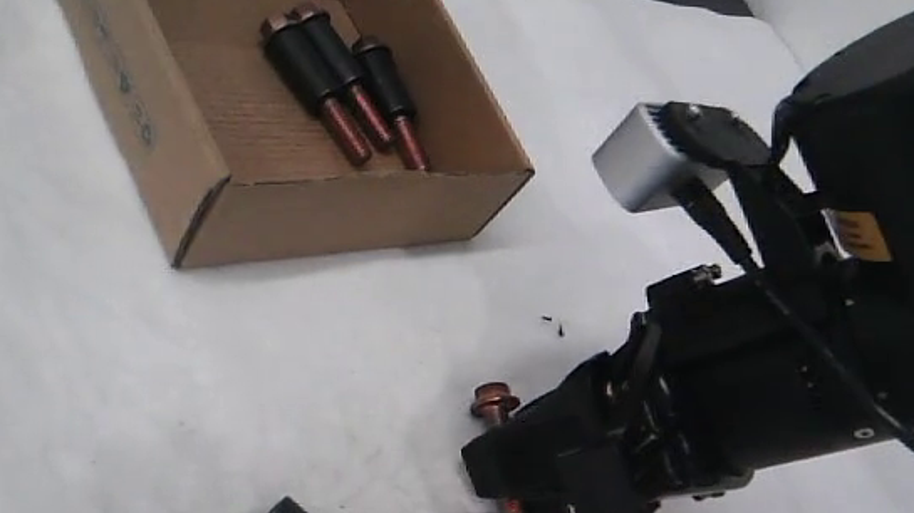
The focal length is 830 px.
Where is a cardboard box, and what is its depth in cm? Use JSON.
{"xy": [220, 176], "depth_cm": 26.0}
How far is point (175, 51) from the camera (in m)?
0.35
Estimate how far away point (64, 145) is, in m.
0.29
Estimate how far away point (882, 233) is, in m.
0.20
